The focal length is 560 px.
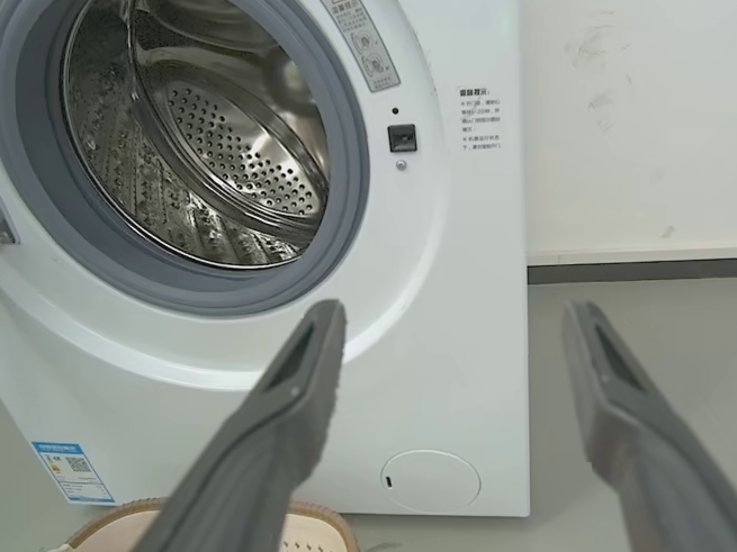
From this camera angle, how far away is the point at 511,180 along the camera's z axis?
436mm

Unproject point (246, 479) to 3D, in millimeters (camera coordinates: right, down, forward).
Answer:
(-16, 28, 78)

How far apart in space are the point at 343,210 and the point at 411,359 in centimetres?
16.0

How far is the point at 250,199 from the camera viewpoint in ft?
3.104

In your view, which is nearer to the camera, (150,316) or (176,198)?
(150,316)

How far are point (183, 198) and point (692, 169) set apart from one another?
874 millimetres

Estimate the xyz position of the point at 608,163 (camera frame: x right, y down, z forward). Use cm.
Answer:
(43.8, -20.9, 98.4)

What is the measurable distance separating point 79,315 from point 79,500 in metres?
0.310

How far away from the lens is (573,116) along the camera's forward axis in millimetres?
959

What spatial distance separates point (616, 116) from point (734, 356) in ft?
1.505

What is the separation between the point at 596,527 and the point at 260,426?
0.689m

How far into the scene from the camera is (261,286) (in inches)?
22.25

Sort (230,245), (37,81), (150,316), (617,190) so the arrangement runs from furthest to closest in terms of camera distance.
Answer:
(617,190) → (230,245) → (150,316) → (37,81)

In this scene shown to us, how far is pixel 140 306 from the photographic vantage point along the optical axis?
610 mm

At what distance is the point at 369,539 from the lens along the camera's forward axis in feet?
2.264

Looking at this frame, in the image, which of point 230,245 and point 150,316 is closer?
point 150,316

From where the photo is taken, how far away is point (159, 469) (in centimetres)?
71.2

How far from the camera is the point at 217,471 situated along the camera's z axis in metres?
0.078

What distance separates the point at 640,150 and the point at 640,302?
0.947 ft

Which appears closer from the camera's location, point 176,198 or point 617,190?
point 176,198

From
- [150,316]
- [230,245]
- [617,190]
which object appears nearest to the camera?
[150,316]

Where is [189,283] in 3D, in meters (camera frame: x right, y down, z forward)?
(-0.183, 0.008, 0.602)

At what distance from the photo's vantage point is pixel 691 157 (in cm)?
94.3
